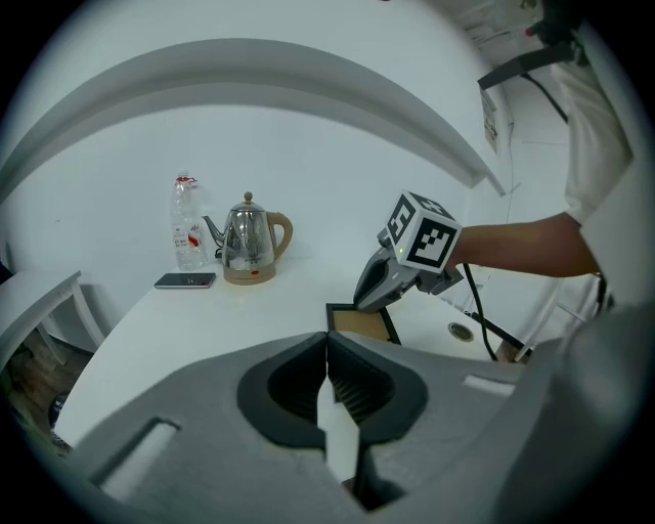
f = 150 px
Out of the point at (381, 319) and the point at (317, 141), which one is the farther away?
The point at (317, 141)

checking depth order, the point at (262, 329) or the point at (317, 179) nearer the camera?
The point at (262, 329)

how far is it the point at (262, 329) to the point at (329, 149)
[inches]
24.0 inches

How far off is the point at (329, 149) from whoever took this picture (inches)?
20.1 inches

